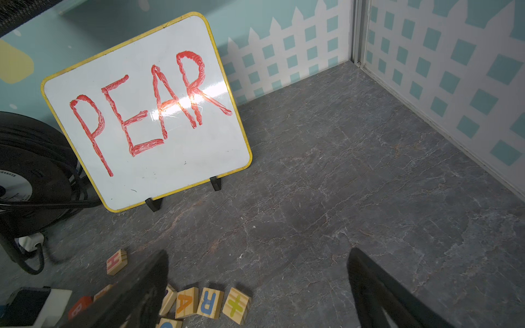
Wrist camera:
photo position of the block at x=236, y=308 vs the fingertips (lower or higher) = Lower.
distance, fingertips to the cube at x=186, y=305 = 253 mm.
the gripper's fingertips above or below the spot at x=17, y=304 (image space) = Above.
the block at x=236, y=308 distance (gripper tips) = 208 mm.
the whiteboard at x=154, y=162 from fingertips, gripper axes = 222 mm to the left, 90 mm down, 278 mm forward.
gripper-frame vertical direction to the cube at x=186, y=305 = Down.
